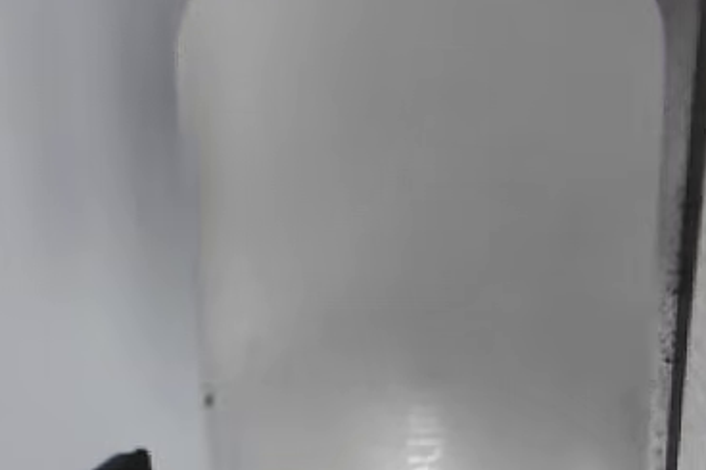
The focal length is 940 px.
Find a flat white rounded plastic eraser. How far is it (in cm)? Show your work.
Location: (424, 352)
Edge pixels: (206, 350), (657, 350)
Apparent span = 657 − 206 = 451 px
True span ≈ 6.4 cm
Distance = focal length × true span ÷ apparent span = 940 × 6.4 ÷ 451 = 13.3 cm
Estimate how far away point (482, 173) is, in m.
0.125
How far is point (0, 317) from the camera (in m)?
0.163
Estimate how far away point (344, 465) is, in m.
0.139
